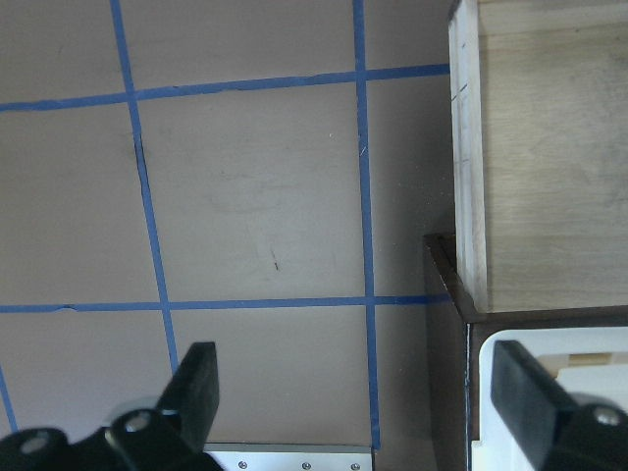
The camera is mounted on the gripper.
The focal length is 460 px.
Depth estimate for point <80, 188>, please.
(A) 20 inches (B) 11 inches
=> (A) 20 inches
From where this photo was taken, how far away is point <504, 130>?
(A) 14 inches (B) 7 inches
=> (A) 14 inches
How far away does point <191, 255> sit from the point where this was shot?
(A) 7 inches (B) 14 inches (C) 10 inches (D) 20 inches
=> (D) 20 inches
